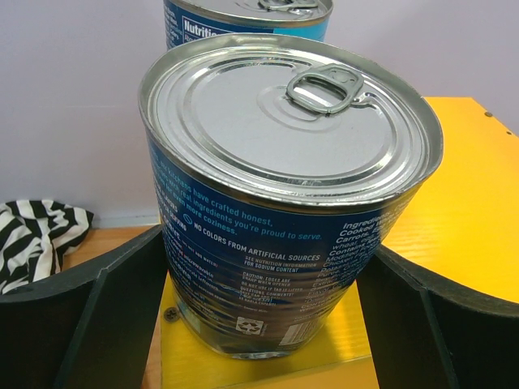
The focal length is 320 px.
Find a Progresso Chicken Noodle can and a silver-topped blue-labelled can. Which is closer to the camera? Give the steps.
Progresso Chicken Noodle can: at (293, 149), depth ≈ 7.4 cm
Silver-topped blue-labelled can: at (191, 19), depth ≈ 13.5 cm
Comparison: 7.4 < 13.5
Closer to the camera: Progresso Chicken Noodle can
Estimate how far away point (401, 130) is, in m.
0.087
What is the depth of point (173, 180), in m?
0.072
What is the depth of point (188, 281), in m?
0.103
